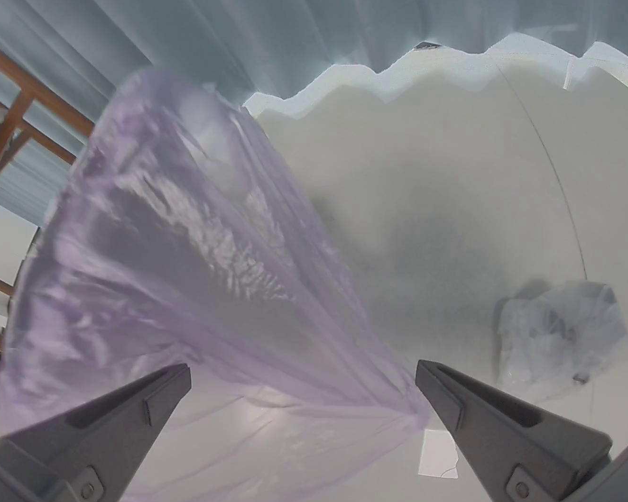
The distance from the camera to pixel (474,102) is 30.4 centimetres.
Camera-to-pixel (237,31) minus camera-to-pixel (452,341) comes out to 16.4 centimetres.
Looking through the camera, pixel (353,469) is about 17.4 centimetres away.
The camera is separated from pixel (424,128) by 32.3 centimetres.
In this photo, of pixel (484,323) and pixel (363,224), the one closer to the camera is pixel (484,323).
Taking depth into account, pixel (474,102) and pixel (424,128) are 10.2 centimetres apart.
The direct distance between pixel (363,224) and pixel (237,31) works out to 45.1 centimetres.
